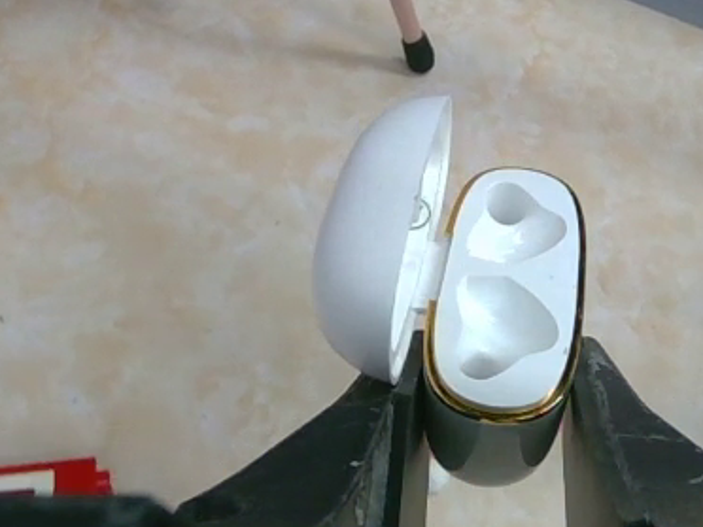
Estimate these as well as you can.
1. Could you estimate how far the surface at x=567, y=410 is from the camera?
approx. 11.5 cm
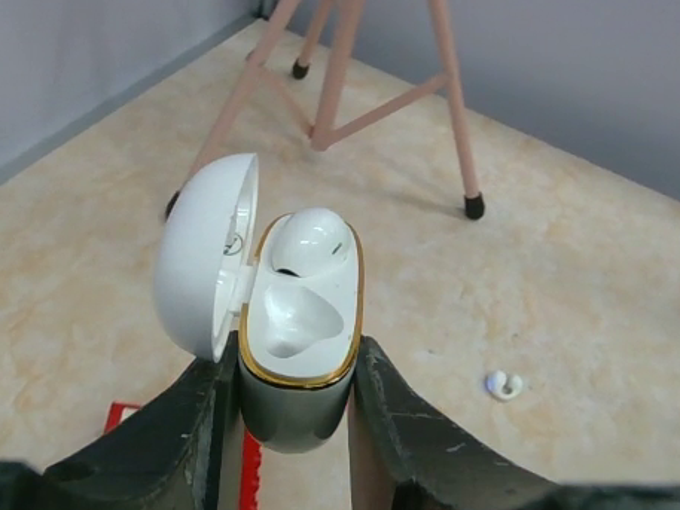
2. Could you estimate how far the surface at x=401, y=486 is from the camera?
approx. 7.3 cm
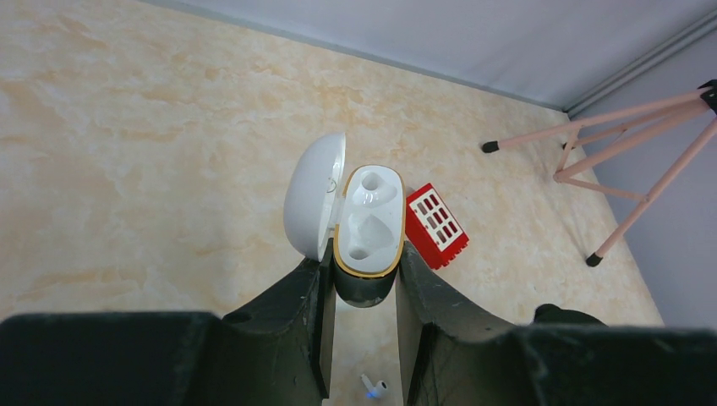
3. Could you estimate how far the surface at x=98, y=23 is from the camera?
approx. 39.2 cm
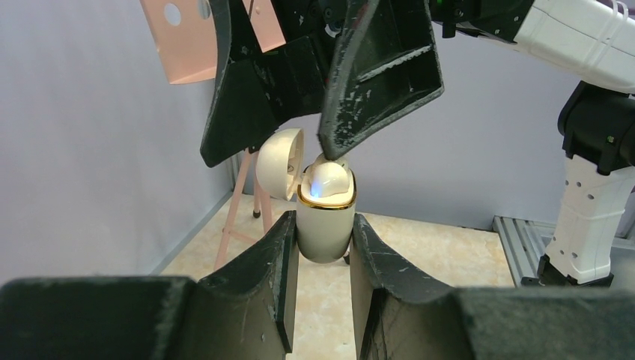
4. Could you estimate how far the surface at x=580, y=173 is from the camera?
approx. 39.8 cm
